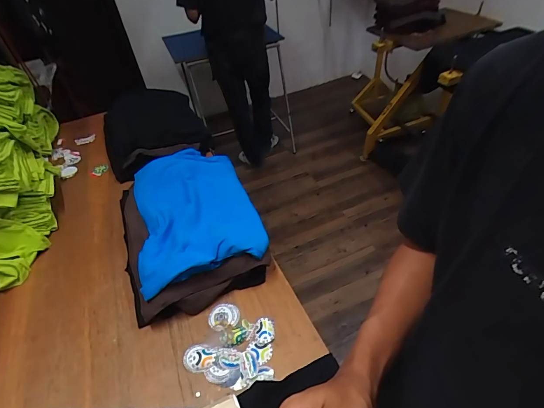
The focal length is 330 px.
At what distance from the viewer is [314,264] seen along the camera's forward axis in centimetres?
182.1

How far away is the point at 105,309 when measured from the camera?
80.7 centimetres

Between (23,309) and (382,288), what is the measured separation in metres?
0.87

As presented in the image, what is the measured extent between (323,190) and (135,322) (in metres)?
1.72

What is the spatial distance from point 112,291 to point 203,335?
27.7cm

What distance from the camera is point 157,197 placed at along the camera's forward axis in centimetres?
98.6

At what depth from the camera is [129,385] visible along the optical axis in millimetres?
679

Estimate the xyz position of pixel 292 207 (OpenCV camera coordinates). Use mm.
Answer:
(136, 23, 2181)

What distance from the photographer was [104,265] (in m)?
0.90

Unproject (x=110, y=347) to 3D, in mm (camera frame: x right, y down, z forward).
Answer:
(-360, 322, 737)

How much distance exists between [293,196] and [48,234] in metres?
1.52

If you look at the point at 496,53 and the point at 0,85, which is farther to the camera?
the point at 0,85

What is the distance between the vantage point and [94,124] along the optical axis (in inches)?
55.14

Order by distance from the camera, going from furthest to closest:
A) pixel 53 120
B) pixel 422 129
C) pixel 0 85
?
pixel 422 129 > pixel 53 120 > pixel 0 85

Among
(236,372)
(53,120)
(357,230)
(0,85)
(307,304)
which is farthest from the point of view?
(357,230)

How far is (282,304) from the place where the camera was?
2.608 ft

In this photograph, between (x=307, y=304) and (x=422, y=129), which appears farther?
(x=422, y=129)

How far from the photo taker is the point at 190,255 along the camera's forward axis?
0.79 metres

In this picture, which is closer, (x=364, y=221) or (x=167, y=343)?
(x=167, y=343)

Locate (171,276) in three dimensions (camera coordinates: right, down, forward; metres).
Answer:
(-0.225, 0.162, 0.741)

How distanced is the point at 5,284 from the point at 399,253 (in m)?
0.97

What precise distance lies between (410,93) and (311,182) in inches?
35.35

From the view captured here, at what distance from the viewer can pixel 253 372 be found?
68.1 centimetres
